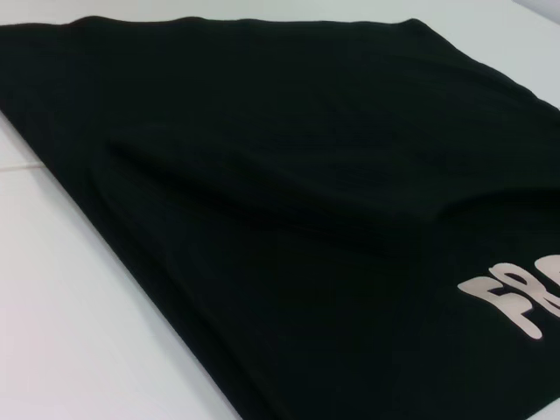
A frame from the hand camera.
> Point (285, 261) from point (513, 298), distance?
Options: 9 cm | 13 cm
13 cm
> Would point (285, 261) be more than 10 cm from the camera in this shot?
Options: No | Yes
Yes
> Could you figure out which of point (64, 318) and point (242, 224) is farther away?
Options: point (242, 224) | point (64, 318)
point (242, 224)
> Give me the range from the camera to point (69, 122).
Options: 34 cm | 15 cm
34 cm
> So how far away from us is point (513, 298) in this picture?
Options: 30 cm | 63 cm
30 cm
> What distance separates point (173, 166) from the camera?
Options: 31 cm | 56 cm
31 cm
